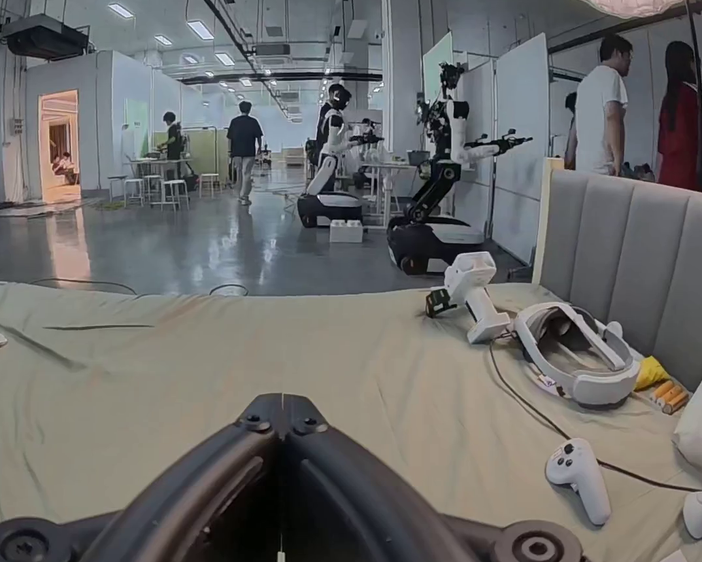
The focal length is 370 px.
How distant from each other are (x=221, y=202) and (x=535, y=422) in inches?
210.89

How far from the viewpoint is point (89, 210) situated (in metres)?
4.51

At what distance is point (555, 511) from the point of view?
35.8cm

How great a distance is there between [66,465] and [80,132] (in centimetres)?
712.2

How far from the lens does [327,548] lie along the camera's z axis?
0.07 metres

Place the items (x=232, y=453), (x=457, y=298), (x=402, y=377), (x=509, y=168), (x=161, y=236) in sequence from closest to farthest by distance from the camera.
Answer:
(x=232, y=453) < (x=402, y=377) < (x=457, y=298) < (x=509, y=168) < (x=161, y=236)

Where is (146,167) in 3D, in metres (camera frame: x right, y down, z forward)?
(-3.535, -1.943, 5.542)

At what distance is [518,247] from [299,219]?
8.146 feet

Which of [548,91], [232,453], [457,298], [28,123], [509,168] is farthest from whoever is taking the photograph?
[28,123]

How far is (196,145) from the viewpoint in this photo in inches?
229.68

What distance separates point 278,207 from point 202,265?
2.49 metres

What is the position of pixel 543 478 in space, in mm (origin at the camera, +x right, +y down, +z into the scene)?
(259, 260, 411)

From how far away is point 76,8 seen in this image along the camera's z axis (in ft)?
13.49

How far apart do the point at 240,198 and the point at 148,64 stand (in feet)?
12.04

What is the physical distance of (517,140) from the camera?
227.5cm

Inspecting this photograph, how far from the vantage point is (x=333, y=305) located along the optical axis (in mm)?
923

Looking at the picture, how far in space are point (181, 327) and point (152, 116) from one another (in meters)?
6.95

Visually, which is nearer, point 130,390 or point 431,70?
point 130,390

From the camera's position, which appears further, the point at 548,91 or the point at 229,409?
the point at 548,91

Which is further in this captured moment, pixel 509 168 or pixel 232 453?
pixel 509 168

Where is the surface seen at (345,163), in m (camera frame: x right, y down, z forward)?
(-0.045, -1.405, 4.309)

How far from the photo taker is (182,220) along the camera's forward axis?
415.2 centimetres

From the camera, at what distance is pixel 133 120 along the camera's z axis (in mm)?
5657
